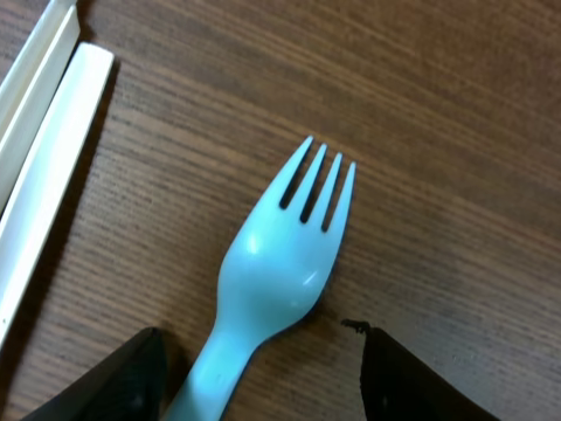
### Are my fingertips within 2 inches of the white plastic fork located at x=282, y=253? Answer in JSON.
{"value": true}

